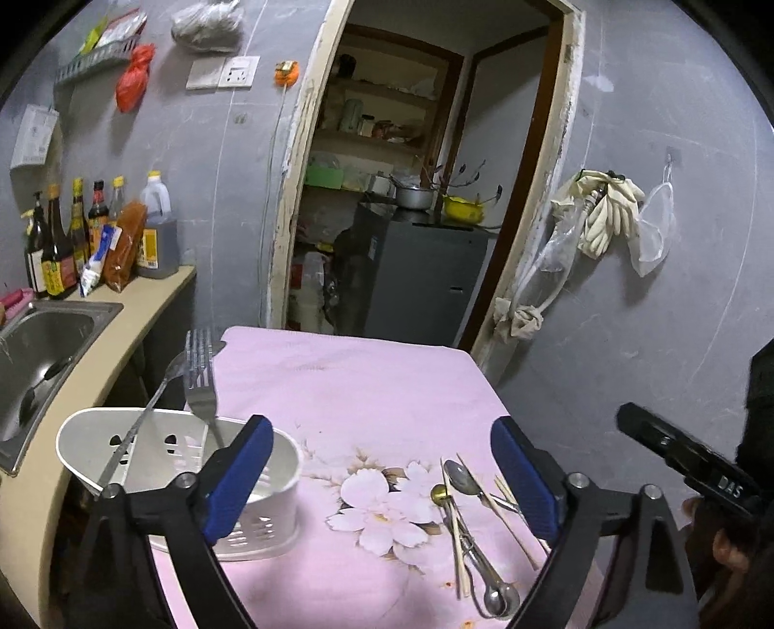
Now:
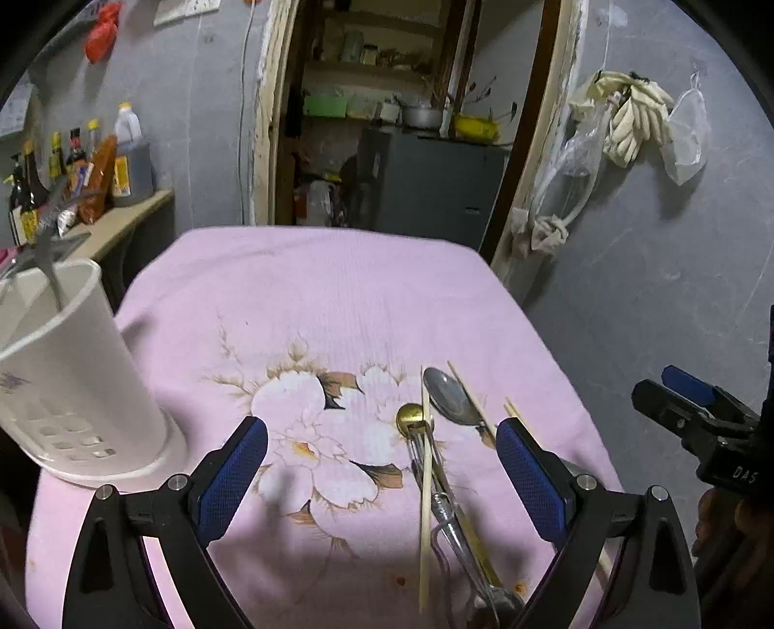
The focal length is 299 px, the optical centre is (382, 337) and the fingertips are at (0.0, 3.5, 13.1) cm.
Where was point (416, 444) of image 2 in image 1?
[445, 508]
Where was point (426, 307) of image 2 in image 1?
[441, 412]
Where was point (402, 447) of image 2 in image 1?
[437, 511]
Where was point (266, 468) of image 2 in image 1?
[361, 531]
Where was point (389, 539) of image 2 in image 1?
[439, 562]
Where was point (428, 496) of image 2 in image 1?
[457, 537]
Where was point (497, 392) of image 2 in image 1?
[489, 471]
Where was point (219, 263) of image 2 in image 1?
[283, 375]
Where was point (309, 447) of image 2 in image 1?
[384, 516]
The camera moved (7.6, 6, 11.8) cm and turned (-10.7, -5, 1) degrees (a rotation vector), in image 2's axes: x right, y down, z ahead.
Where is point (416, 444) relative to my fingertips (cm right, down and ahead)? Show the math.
Match in image 1: (445, 508)
Lens distortion: too large to triangulate
Depth ≈ 18.9 cm
Right of the camera ≈ 2.3 cm
Down from the camera ≈ 7.1 cm
From the fingertips = (right, down, depth) − fingertips = (2.3, 7.1, 18.9) − (0.0, 3.5, 13.1) = (2.3, 3.6, 5.8) cm
Between the fingers? no
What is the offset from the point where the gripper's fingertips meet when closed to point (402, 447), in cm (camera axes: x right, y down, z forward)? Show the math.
Match in image 1: (437, 511)
Lens distortion: too large to triangulate
Depth ≈ 18.7 cm
Right of the camera ≈ 1.3 cm
Down from the camera ≈ 7.2 cm
From the fingertips = (right, down, depth) − fingertips = (1.3, 7.2, 18.7) − (0.0, 3.5, 13.1) = (1.3, 3.7, 5.6) cm
Between the fingers? no
